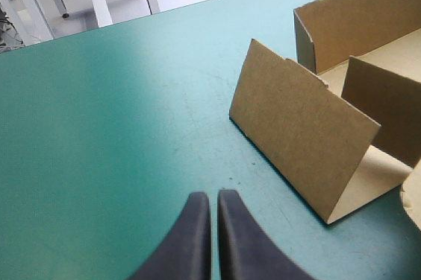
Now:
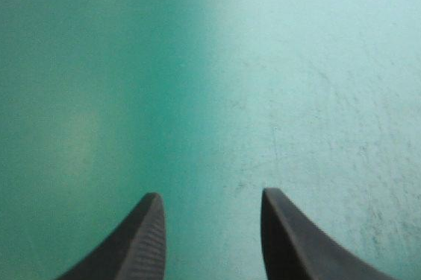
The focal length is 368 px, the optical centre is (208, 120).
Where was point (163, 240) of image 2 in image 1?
on the gripper
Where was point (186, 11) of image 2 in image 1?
[116, 69]
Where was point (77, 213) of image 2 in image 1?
[60, 200]
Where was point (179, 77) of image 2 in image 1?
[119, 105]
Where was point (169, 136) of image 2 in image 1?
[119, 139]
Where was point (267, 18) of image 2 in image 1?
[174, 58]
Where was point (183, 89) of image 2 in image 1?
[123, 111]
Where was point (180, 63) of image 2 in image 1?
[118, 98]
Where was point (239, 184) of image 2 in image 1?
[174, 149]
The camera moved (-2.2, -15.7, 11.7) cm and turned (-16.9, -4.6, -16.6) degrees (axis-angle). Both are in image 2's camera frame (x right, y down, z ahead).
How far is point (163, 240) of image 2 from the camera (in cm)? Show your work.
Match in image 1: it moves with the camera, so can't triangulate
Estimated depth ≈ 11.2 cm
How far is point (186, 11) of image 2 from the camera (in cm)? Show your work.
Match in image 1: (116, 69)
Lens distortion: small
Without the rotation = (116, 69) rotated by (16.9, 4.6, 16.6) degrees = (175, -70)
Disparity in y = -70 − 11 = -81 px
Pixels from centre = -70 − 120 = -190 px
Depth = (focal length × move down − pixels from centre × move ahead) / disparity = (368 × (-15.7) − (-190) × 11.7) / (-81) = (-5777.6 − (-2223)) / (-81) = -3554.6 / (-81) = 43.9 cm
